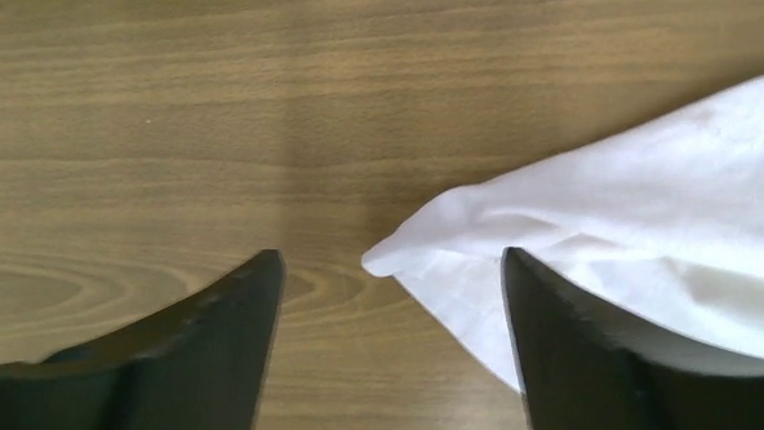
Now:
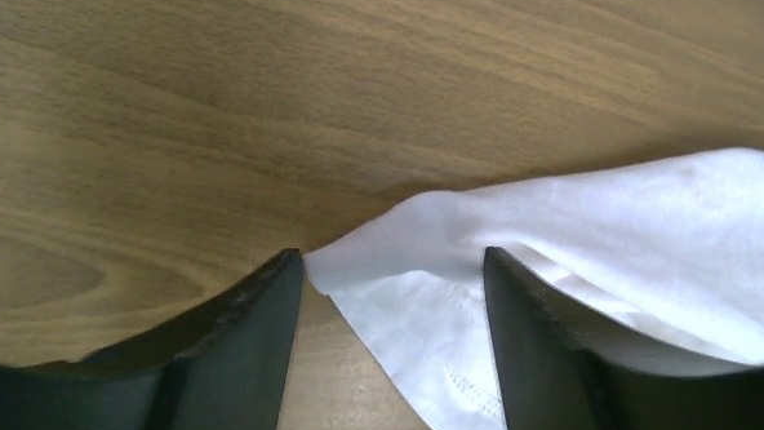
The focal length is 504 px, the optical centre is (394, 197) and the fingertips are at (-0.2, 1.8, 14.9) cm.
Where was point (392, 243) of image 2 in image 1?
[428, 234]
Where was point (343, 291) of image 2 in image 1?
[402, 273]
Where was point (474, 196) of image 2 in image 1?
[489, 186]
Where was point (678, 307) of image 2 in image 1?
[686, 245]
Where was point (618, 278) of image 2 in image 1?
[616, 227]
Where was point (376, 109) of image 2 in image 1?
[403, 139]
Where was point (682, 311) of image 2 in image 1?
[693, 248]
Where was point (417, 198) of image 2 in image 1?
[440, 197]
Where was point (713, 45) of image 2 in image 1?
out of view
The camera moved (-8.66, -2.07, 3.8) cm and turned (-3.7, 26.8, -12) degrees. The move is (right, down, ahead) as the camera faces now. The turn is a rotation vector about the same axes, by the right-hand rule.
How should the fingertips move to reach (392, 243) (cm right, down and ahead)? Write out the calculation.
Same point in image 1: (428, 234)
Lens distortion: small
Corrected for the turn = (428, 234) rotated by (3.7, -26.8, 12) degrees = (177, 183)
Parallax in x = 177 - 392 = -215 px
Pixels from centre = 177 - 394 = -217 px
Depth = (focal length * move right - pixels from centre * move ahead) / parallax = (504 * (-8.66) - (-217) * 3.8) / (-215) = (-4364.64 - (-824.6)) / (-215) = -3540.04 / (-215) = 16.5 cm
Right of the camera = (x - centre x) * depth / focal length = (392 - 394) * 16.5 / 504 = -0.1 cm
Down from the camera = (y - centre y) * depth / focal length = (243 - 197) * 16.5 / 504 = 1.5 cm
From the fingertips = (right, down, depth) - fingertips = (-0.1, 1.5, 16.5) - (-0.2, 1.8, 14.9) = (0.1, -0.3, 1.6) cm
Between the fingers? maybe
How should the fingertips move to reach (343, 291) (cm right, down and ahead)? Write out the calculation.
Same point in image 1: (402, 273)
Lens distortion: small
Corrected for the turn = (402, 273) rotated by (3.7, -26.8, 12) degrees = (137, 220)
Parallax in x = 137 - 343 = -206 px
Pixels from centre = 137 - 394 = -257 px
Depth = (focal length * move right - pixels from centre * move ahead) / parallax = (504 * (-8.66) - (-257) * 3.8) / (-206) = (-4364.64 - (-976.6)) / (-206) = -3388.04 / (-206) = 16.4 cm
Right of the camera = (x - centre x) * depth / focal length = (343 - 394) * 16.4 / 504 = -1.7 cm
Down from the camera = (y - centre y) * depth / focal length = (291 - 197) * 16.4 / 504 = 3.1 cm
From the fingertips = (right, down, depth) - fingertips = (-1.7, 3.1, 16.4) - (-0.2, 1.8, 14.9) = (-1.5, 1.3, 1.5) cm
Between the fingers? no
